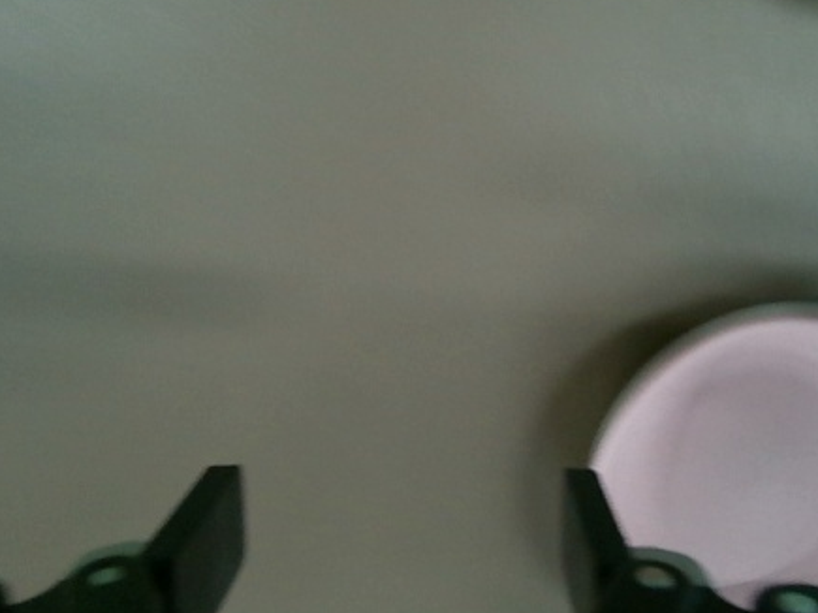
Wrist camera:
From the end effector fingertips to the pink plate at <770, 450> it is 0.279 m.
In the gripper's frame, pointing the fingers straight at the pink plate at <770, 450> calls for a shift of 0.178 m right and 0.059 m down.
